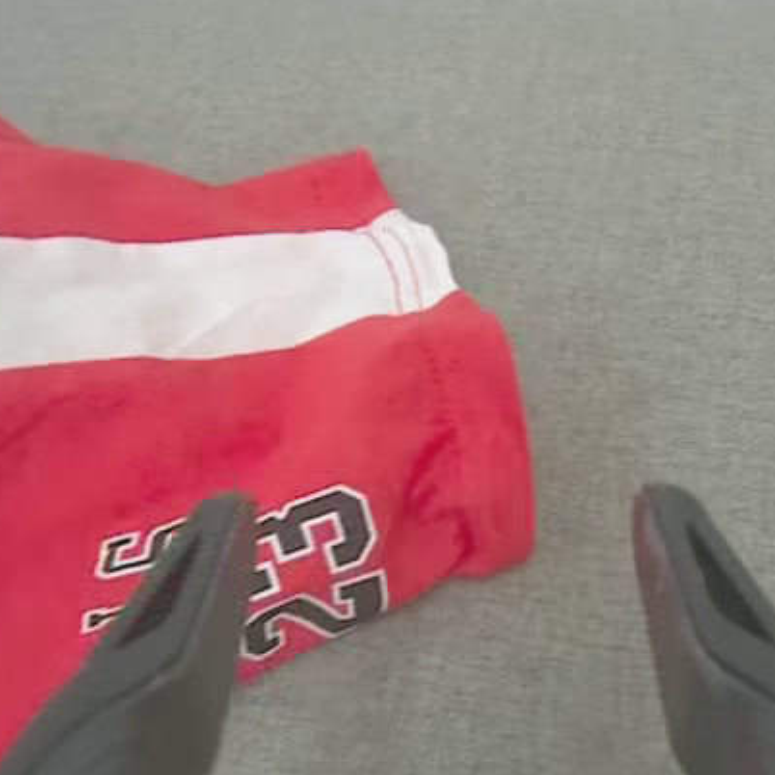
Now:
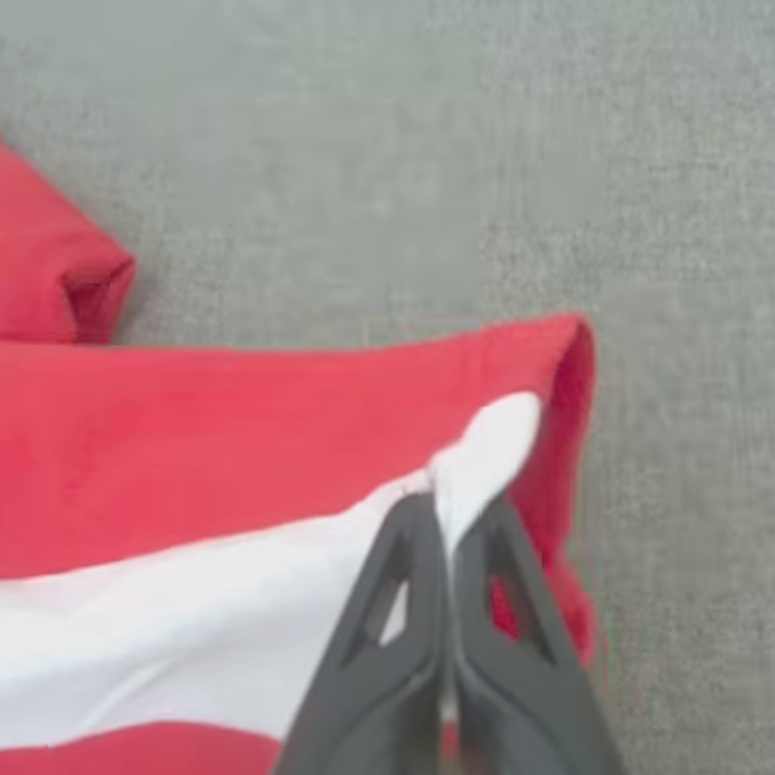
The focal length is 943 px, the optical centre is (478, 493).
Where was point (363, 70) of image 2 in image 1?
[459, 189]
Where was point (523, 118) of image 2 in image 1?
[596, 253]
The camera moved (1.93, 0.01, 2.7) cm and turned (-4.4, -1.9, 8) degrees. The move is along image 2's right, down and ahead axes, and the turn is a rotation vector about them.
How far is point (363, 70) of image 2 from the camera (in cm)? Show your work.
In image 1: (459, 189)
Lens distortion: small
Without the rotation = (459, 189) rotated by (4.4, 1.9, -8) degrees = (442, 111)
Shift in x = 442 - 363 = 79 px
Pixels from centre = 442 - 478 = -36 px
Depth = (focal length * move right - pixels from centre * move ahead) / shift = (943 * 1.93 - (-36) * 2.7) / 79 = (1819.99 - (-97.2)) / 79 = 1917.19 / 79 = 24.3 cm
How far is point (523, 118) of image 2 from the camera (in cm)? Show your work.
In image 1: (596, 253)
Lens distortion: small
Without the rotation = (596, 253) rotated by (4.4, 1.9, -8) degrees = (590, 156)
Shift in x = 590 - 523 = 67 px
Pixels from centre = 590 - 478 = 112 px
Depth = (focal length * move right - pixels from centre * move ahead) / shift = (943 * 1.93 - 112 * 2.7) / 67 = (1819.99 - 302.4) / 67 = 1517.59 / 67 = 22.7 cm
